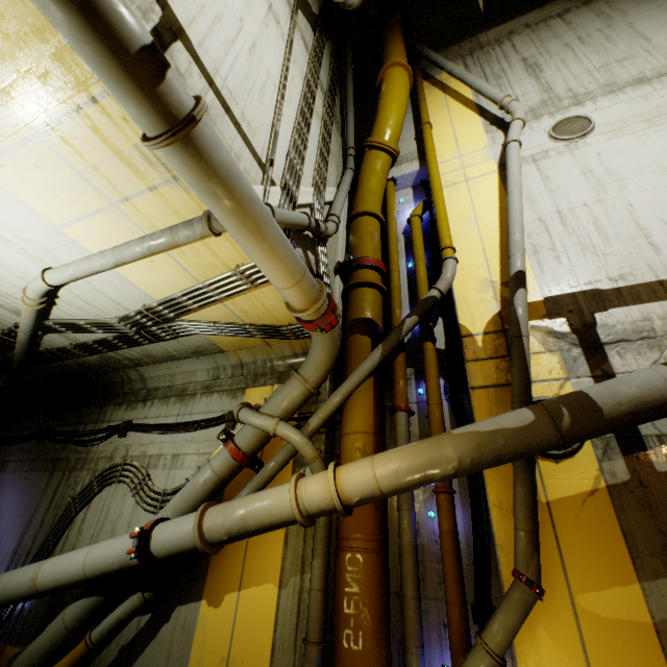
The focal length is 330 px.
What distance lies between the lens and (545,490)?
4191 millimetres

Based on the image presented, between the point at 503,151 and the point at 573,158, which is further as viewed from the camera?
the point at 503,151

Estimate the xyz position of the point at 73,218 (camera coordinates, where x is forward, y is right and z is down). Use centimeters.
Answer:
(424, -331, -146)

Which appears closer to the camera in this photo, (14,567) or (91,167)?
(91,167)

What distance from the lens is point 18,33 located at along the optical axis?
266cm

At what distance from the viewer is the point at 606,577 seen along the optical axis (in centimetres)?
361

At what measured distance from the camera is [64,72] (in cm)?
287

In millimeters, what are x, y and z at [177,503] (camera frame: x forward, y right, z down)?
(5285, -2469, 2700)

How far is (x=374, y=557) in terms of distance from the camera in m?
4.39

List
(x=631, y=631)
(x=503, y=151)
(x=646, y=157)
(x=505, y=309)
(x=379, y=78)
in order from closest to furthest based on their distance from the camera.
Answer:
(x=631, y=631)
(x=505, y=309)
(x=646, y=157)
(x=503, y=151)
(x=379, y=78)

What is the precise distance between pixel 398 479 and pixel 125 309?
5361 millimetres

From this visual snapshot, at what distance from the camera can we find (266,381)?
268 inches

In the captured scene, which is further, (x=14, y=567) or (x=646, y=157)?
(x=14, y=567)

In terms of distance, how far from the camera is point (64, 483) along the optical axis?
7.58 metres

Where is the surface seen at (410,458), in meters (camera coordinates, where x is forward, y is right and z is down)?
(3.84, 0.88, 1.43)

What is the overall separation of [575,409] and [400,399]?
2.54m

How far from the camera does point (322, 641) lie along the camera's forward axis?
4.13 metres

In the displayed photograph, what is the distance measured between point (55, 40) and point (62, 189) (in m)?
1.66

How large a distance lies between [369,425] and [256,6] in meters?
7.26

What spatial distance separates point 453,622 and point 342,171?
9.59 m

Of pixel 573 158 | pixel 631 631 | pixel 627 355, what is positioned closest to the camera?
pixel 631 631

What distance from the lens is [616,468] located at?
4039mm

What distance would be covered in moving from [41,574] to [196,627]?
2.47 meters
